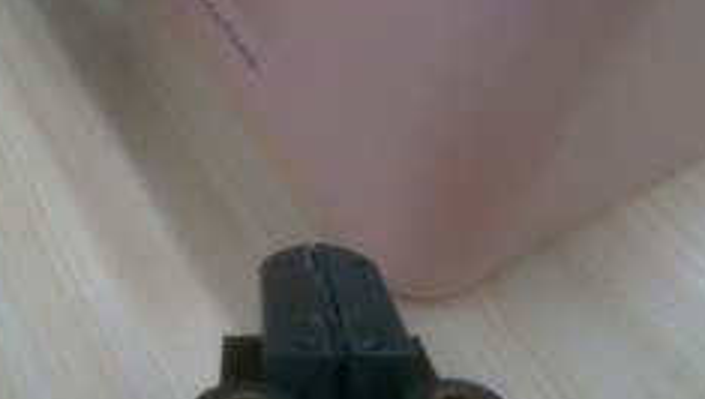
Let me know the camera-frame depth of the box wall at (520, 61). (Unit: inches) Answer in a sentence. The range from the camera to the box wall at (520, 61) is 4.6 in.
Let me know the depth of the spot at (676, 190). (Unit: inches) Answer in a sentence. The range from the camera to the spot at (676, 190) is 9.2 in.
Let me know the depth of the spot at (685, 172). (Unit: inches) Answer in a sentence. The range from the camera to the spot at (685, 172) is 9.4 in.
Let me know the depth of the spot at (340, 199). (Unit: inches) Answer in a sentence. The range from the camera to the spot at (340, 199) is 7.5 in.
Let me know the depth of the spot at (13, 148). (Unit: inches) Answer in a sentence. The range from the camera to the spot at (13, 148) is 8.1 in.
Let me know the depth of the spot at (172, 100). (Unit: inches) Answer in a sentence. The range from the camera to the spot at (172, 100) is 8.9 in.
